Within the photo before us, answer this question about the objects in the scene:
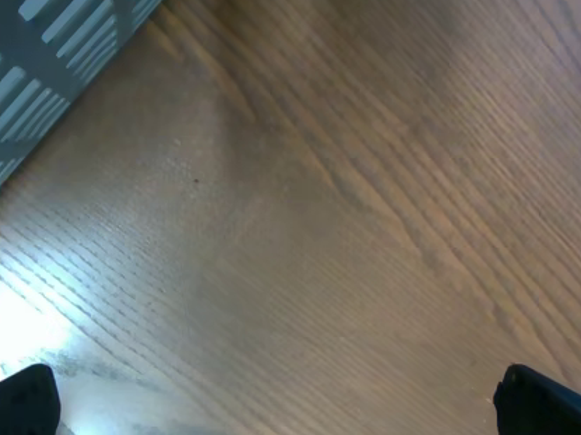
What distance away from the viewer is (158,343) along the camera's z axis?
0.300m

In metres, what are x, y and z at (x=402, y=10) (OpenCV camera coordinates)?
(0.078, -0.144, 0.324)

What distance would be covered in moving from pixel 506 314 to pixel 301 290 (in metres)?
0.177

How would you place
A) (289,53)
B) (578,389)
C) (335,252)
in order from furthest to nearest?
(578,389) → (335,252) → (289,53)

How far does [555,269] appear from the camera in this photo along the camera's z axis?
1.255 feet

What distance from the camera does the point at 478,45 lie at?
0.343 metres

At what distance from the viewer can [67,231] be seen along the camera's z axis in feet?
0.913

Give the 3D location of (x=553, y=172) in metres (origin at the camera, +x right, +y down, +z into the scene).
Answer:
(0.211, -0.036, 0.373)

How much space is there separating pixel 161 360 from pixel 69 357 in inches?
2.31

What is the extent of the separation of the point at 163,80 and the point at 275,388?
22.5cm

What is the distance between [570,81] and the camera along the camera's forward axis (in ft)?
1.208

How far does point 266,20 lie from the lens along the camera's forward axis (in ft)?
0.980

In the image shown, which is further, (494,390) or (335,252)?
(494,390)

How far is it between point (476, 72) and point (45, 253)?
0.326 metres

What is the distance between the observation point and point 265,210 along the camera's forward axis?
1.020 feet

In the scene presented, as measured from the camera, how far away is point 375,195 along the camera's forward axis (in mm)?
332

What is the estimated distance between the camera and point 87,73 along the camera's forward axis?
0.781ft

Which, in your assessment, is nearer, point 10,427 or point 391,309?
point 10,427

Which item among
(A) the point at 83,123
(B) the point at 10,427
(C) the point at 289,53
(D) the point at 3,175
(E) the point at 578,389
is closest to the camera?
(B) the point at 10,427

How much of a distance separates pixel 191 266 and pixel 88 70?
0.439 ft

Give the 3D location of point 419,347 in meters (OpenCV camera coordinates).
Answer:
(0.100, 0.102, 0.355)

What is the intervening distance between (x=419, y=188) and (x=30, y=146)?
258 mm

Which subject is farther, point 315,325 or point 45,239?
point 315,325
